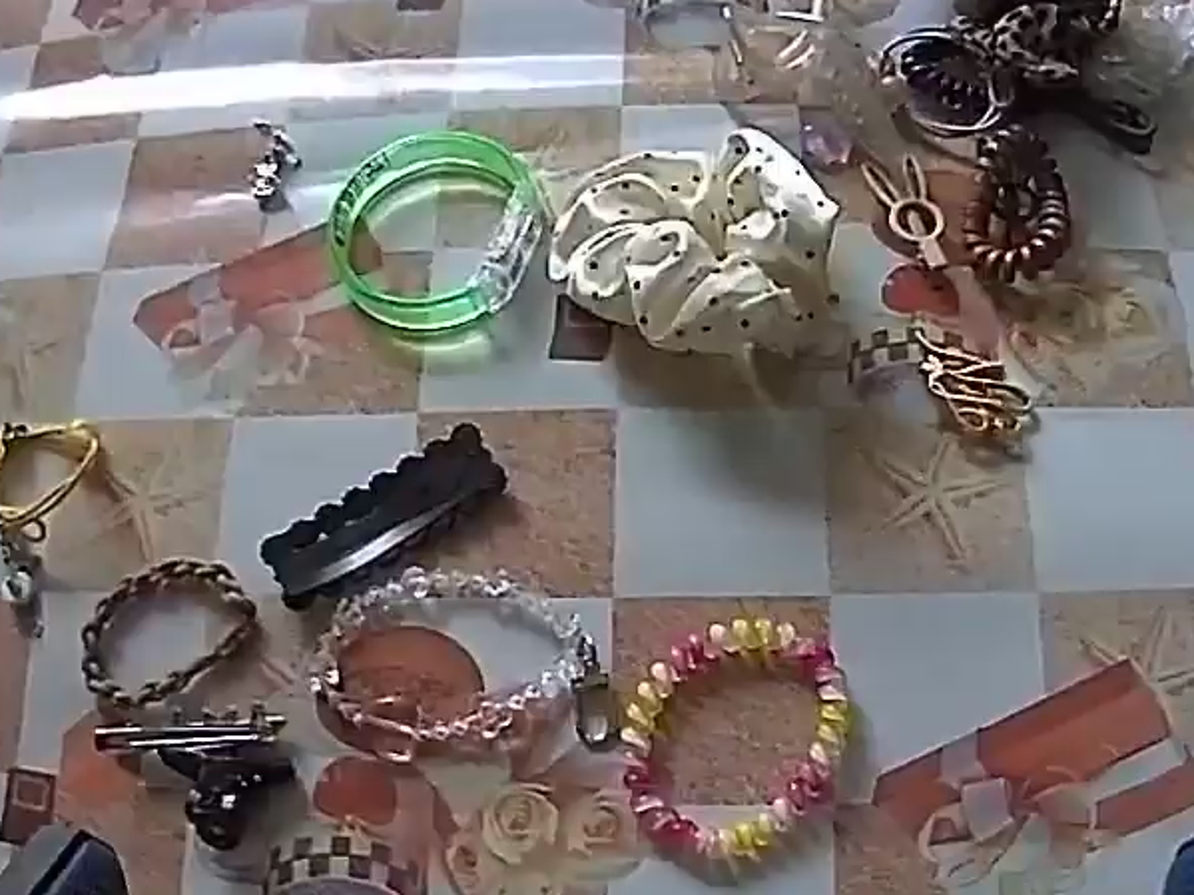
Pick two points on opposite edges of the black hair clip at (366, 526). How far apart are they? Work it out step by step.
Physical size ≈ 8.1 cm
Endpoints: (275, 581), (489, 453)
Size in pixels = √((489 − 275)² + (581 − 453)²) = 249 px
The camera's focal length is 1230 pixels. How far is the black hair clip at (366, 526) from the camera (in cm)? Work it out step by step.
Distance from the camera = focal length × physical size / size in pixels = 1230 × 8.1 / 249 = 40.0 cm
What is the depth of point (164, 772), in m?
0.369
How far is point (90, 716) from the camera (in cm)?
37.6
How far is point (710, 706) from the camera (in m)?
0.369
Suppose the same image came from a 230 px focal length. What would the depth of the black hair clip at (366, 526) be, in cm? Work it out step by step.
Distance from the camera = focal length × physical size / size in pixels = 230 × 8.1 / 249 = 7.5 cm
